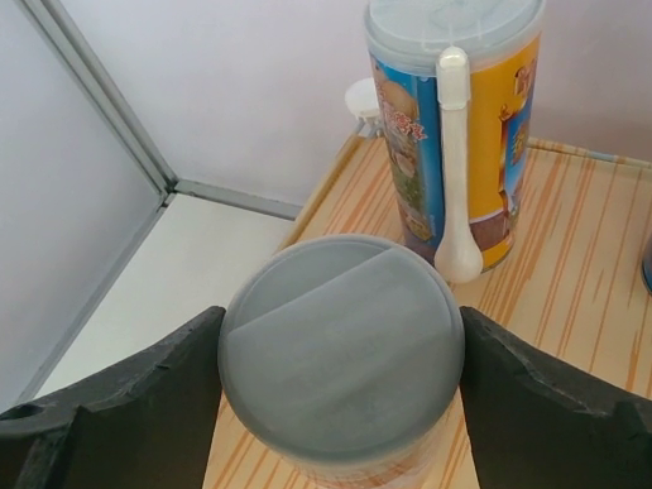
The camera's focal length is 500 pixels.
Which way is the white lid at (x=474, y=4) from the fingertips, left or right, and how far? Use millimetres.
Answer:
47 mm to the right
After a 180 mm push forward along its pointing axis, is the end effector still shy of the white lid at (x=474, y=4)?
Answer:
Nope
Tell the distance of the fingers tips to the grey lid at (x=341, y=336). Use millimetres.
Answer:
Approximately 20 mm
